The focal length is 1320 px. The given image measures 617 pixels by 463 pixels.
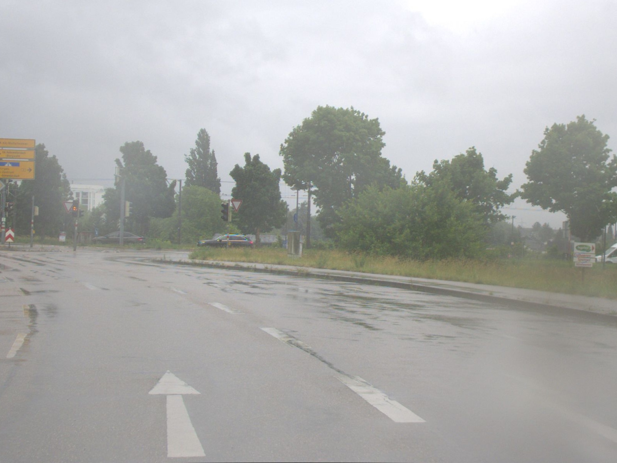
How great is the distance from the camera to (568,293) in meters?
30.8

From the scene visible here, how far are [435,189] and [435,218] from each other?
2.79 meters

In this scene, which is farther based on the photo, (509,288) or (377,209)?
(377,209)

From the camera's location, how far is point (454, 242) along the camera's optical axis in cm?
7212

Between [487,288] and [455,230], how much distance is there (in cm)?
3878

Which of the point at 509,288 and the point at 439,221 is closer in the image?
the point at 509,288

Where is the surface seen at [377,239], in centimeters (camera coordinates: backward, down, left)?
(-7268, 43, -378)

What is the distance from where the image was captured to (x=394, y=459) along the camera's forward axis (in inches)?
354

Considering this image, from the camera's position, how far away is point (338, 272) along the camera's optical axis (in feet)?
156

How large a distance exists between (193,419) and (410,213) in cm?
6277

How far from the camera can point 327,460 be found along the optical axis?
352 inches

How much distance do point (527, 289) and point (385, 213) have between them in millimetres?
40800

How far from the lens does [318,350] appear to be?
1688 cm

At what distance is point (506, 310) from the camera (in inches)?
1116

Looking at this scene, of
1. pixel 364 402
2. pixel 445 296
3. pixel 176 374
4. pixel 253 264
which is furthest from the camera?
pixel 253 264

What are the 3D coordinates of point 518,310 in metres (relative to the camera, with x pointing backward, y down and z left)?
(-27.98, 1.66, -4.43)

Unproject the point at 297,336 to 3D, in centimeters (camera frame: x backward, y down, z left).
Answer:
(-1914, 151, 15)

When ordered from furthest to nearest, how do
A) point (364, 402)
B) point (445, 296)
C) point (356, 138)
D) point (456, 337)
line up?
1. point (356, 138)
2. point (445, 296)
3. point (456, 337)
4. point (364, 402)

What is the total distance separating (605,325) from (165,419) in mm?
14446

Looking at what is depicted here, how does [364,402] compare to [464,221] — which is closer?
[364,402]

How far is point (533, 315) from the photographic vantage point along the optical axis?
27.2 meters

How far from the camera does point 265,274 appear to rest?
48535 mm

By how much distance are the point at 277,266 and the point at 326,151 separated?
2584 centimetres
